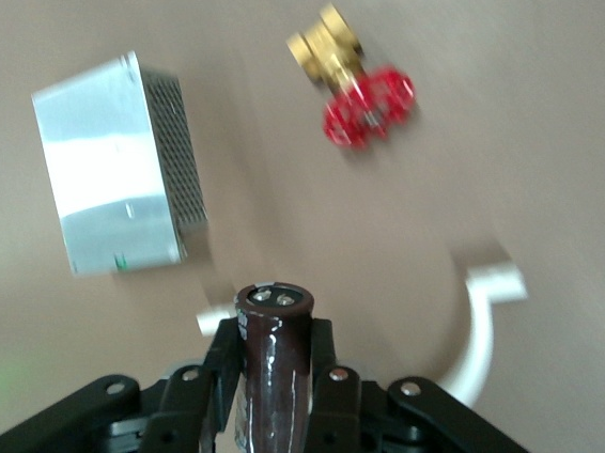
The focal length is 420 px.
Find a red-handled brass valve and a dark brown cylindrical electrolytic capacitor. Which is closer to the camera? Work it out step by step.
Red-handled brass valve: pixel (367, 103), depth ≈ 20.6 cm
Dark brown cylindrical electrolytic capacitor: pixel (274, 309), depth ≈ 14.9 cm
Depths: 14.9 < 20.6
Closer to the camera: dark brown cylindrical electrolytic capacitor
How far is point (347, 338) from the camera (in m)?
0.266
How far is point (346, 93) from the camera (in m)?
0.205
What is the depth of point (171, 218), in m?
0.260
